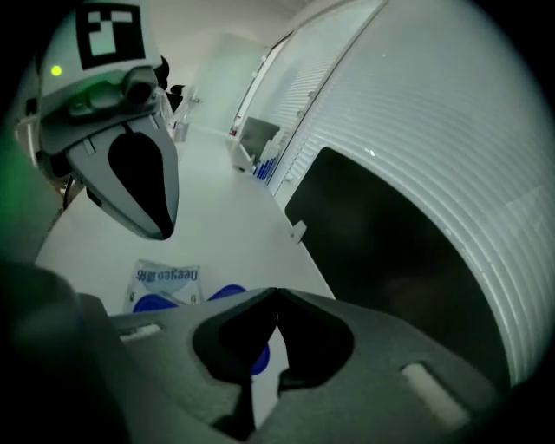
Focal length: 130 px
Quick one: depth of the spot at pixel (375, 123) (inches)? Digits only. 8.9
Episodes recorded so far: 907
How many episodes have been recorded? So far, 907 episodes have been recorded.
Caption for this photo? Gripper's fisheye view of a white table
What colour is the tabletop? White
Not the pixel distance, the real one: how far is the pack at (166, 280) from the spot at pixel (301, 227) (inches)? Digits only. 12.3
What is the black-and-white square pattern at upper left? A fiducial marker
